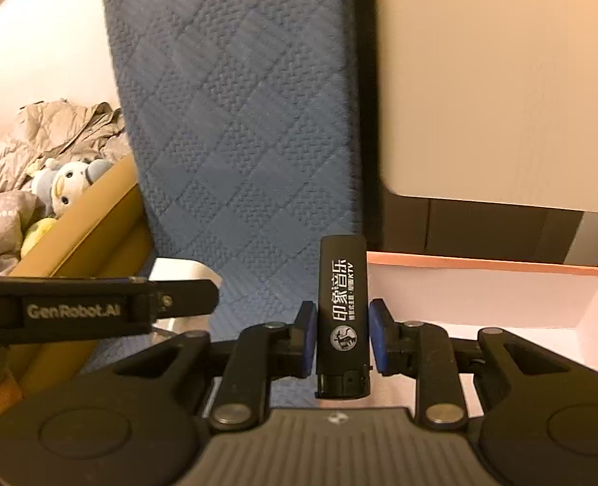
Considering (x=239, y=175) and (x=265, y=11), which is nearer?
(x=265, y=11)

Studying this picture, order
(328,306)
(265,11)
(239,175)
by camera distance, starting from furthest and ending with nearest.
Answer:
(239,175), (265,11), (328,306)

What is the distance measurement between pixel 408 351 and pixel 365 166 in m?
0.299

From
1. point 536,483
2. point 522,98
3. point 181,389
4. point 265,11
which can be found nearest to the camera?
point 536,483

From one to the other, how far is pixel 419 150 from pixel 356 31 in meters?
0.133

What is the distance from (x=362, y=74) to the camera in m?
0.321

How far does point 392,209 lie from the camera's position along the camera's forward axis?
0.388 metres

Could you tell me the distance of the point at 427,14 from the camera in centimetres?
26.3

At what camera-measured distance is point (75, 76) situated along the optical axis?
94.7 cm

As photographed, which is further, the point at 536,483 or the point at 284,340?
the point at 284,340

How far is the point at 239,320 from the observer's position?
52.8 cm

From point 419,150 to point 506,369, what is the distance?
1.008ft

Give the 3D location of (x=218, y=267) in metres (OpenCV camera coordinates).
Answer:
(-0.127, 0.038, 0.566)

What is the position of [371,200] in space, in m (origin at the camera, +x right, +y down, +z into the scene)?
(0.078, -0.046, 0.387)

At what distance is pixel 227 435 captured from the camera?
0.055m

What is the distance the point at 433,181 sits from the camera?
1.156 ft

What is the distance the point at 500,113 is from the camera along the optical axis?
0.951 feet

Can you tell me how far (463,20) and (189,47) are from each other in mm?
308

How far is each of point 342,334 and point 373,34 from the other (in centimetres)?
28.1

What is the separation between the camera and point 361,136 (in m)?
0.351

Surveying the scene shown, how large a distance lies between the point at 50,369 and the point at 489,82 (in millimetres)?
640

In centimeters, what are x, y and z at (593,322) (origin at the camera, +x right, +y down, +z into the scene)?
(35.1, 10.1, 32.4)
